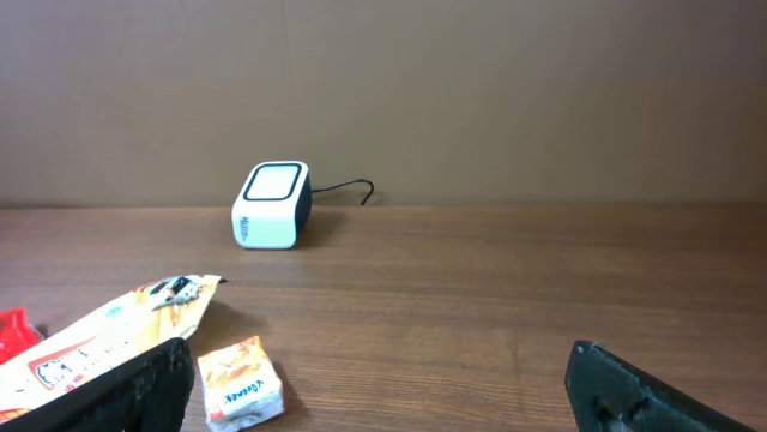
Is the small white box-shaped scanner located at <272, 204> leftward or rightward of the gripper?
left

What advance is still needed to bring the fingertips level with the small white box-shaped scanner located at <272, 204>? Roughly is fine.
0.40 m

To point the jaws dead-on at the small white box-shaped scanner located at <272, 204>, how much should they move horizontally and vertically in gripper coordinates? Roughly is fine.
0.14 m to the left; 0.13 m down

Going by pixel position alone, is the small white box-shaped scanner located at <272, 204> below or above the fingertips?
above

